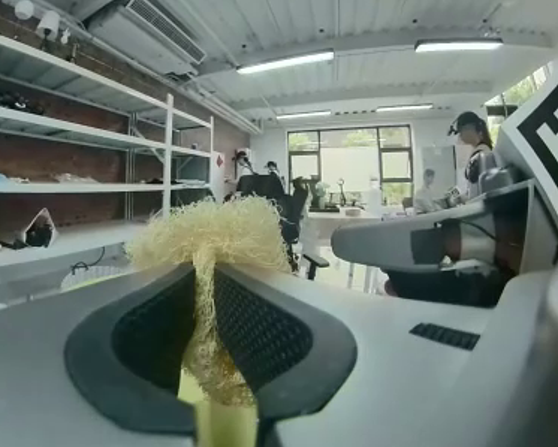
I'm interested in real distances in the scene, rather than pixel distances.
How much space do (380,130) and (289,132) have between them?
8.324 ft

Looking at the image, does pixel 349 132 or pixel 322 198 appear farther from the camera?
pixel 349 132

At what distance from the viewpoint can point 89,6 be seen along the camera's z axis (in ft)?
3.010

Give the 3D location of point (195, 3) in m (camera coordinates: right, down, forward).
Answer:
(-0.693, -2.198, 1.487)

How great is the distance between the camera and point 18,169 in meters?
0.999

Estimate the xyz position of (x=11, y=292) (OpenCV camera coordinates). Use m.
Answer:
(-1.802, 0.699, 0.962)

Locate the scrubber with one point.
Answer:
[207,236]

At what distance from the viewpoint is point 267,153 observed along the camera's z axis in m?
6.381

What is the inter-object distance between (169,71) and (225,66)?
2.793ft

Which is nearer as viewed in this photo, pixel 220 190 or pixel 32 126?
pixel 32 126

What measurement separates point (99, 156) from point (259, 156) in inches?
196.11

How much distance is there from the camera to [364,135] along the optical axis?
6.071 meters

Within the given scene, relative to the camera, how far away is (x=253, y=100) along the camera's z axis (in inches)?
183.73

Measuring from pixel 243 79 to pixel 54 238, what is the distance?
150.87 inches

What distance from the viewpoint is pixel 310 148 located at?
20.729 ft

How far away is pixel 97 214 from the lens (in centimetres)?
191.5

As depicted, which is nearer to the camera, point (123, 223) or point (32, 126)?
point (32, 126)

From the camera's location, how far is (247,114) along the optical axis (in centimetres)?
515.3
